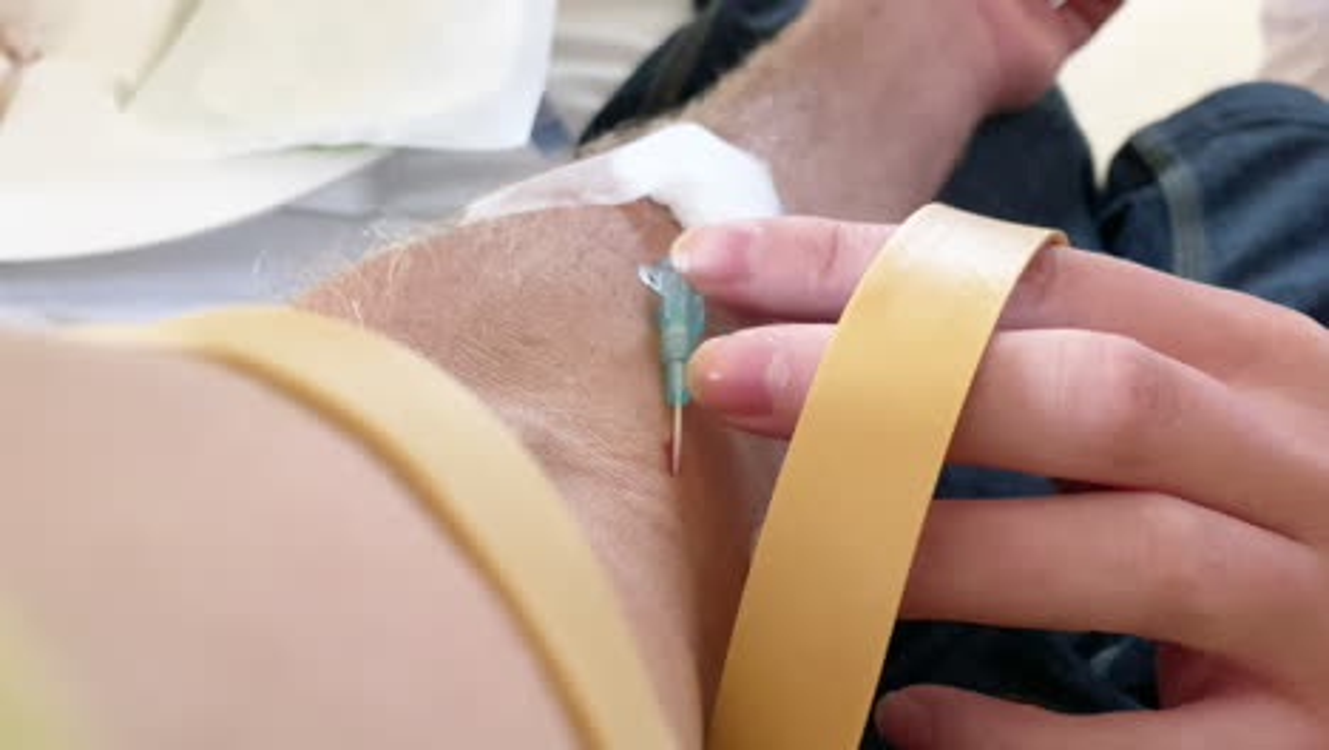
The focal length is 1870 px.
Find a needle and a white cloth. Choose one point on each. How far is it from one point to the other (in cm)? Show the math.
Needle: pixel (677, 342), depth: about 29.4 cm
White cloth: pixel (654, 177), depth: about 32.0 cm
Offset across the image: about 2.9 cm
Depth offset = 32.0 - 29.4 = 2.6 cm
Total distance = sqrt(offset across the image^2 + depth offset^2) = sqrt(2.9^2 + 2.6^2) = 3.9 cm
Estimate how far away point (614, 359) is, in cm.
29.8
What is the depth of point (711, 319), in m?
0.31
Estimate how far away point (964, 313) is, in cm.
26.7
